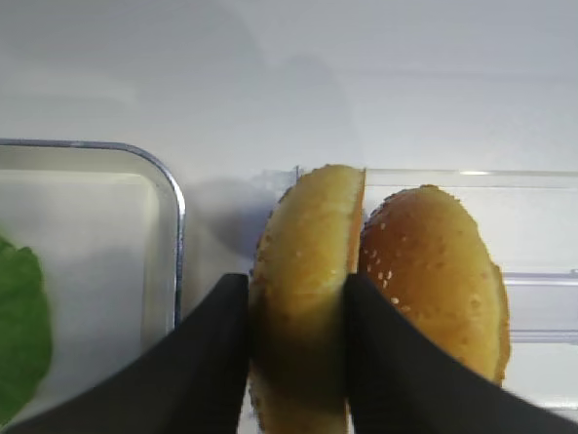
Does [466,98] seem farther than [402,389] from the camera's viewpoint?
Yes

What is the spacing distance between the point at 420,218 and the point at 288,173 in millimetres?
105

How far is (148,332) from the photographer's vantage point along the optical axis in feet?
0.755

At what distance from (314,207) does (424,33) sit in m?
0.163

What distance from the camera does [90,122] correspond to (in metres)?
0.230

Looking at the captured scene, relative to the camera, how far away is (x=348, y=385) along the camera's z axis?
0.361 ft

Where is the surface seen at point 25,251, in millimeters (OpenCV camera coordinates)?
(-121, 16, 225)

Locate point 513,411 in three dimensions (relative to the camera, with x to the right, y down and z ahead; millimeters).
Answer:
(28, 25, 61)

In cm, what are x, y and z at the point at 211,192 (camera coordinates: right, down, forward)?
(-3.8, -1.2, 23.3)

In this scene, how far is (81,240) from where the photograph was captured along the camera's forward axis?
0.748 ft

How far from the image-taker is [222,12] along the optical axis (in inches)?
9.19

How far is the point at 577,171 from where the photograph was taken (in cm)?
24.3

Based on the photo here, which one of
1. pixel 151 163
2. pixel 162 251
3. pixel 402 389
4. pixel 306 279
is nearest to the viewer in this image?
pixel 402 389

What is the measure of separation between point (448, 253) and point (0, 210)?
0.202 meters

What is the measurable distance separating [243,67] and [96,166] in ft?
0.278

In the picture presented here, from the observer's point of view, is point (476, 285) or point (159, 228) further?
point (159, 228)

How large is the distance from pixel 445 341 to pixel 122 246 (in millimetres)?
162

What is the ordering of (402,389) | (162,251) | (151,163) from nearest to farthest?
(402,389) → (151,163) → (162,251)

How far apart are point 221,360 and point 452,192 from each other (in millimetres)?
184

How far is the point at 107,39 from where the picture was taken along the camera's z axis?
230 millimetres

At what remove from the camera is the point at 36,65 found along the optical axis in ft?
0.749

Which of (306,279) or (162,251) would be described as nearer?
(306,279)

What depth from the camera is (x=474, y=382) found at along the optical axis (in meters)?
0.071
